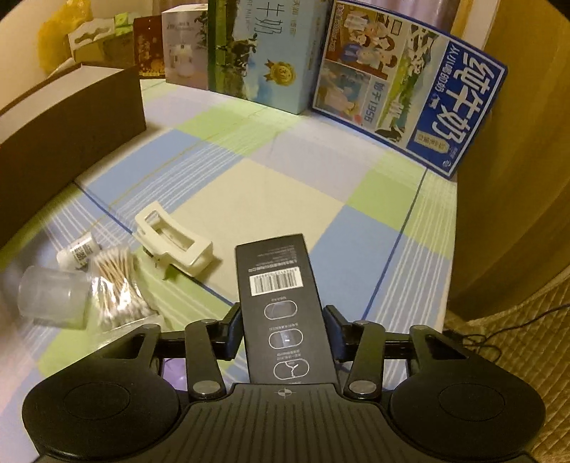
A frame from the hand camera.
the spot at column 384, row 86 range from camera: 0.342 meters.
the spot at column 84, row 187 observed depth: 0.278 meters.
the spot at column 494, row 275/the spot at column 280, row 135 closer to camera: The spot at column 280, row 135.
the spot at column 83, row 265 depth: 0.208 meters.
camera depth of the spot at column 274, row 40: 0.333 meters.
the spot at column 384, row 86 ↔ the spot at column 280, row 135 distance: 0.185 meters.
